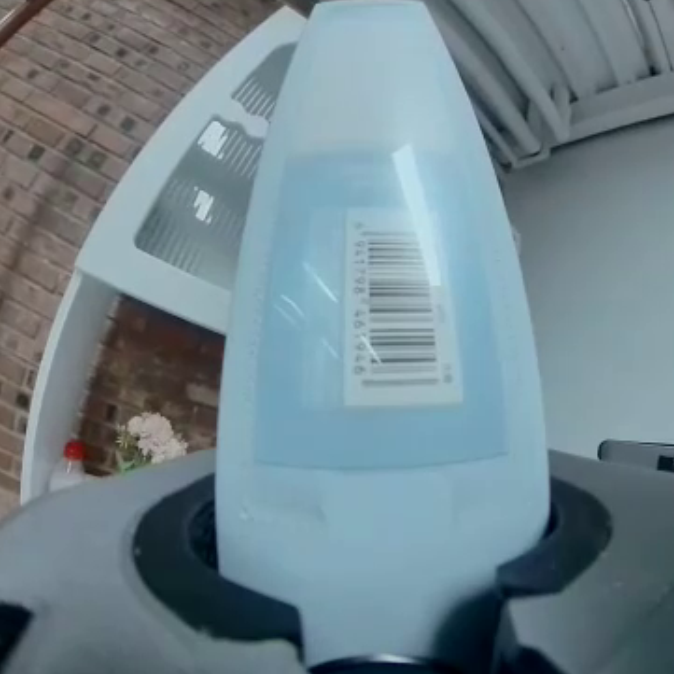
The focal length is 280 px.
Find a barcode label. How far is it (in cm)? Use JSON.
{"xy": [400, 338], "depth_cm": 6.6}
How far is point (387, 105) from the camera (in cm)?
9.0
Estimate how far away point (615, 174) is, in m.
1.09
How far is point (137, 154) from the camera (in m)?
0.54
